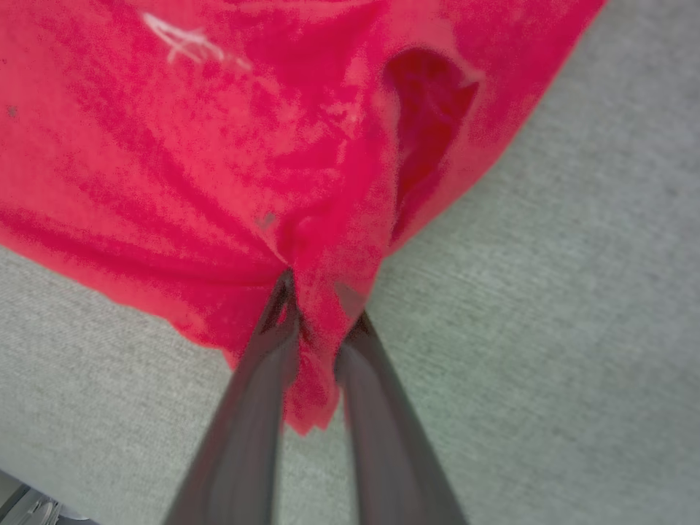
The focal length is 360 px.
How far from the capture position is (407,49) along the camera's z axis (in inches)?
2.98

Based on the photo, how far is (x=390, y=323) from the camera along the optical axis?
0.099 meters

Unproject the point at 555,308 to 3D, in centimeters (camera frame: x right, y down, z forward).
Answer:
(5.3, 1.2, 9.8)

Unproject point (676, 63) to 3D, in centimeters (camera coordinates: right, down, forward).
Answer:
(7.3, -4.4, 8.3)

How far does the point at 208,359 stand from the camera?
104 millimetres

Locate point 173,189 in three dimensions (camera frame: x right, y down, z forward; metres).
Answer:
(-0.047, -0.020, 0.089)

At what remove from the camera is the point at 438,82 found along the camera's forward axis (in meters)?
0.080

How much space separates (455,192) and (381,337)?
1.68 inches

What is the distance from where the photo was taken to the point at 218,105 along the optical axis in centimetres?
8.3

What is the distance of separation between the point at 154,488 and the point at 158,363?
0.193 ft

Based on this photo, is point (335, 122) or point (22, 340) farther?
point (22, 340)

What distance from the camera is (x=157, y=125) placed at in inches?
3.34

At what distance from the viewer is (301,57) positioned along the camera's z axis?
0.259ft

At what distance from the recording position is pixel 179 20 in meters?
0.076

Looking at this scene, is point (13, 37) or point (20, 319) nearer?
point (13, 37)

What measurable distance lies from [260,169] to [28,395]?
0.123m

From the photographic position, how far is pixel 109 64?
8.0 centimetres

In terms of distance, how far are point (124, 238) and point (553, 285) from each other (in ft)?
0.379

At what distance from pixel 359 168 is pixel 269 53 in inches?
1.31

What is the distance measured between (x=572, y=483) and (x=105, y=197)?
160 mm

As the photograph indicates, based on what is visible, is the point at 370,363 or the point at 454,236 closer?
the point at 370,363
